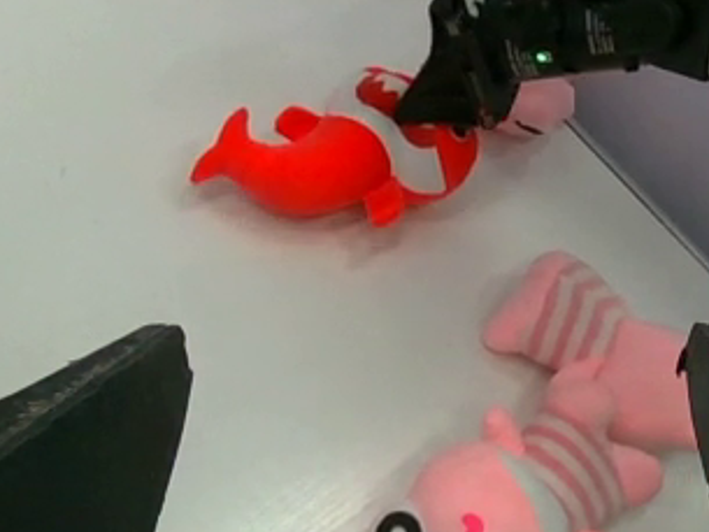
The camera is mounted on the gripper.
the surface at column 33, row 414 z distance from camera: 10.9cm
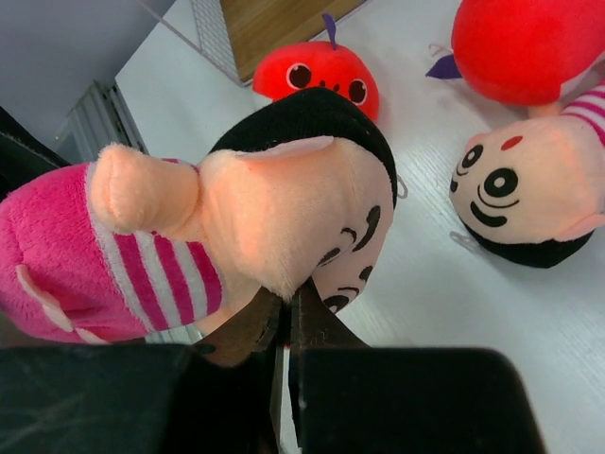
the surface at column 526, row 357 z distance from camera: 29.9cm
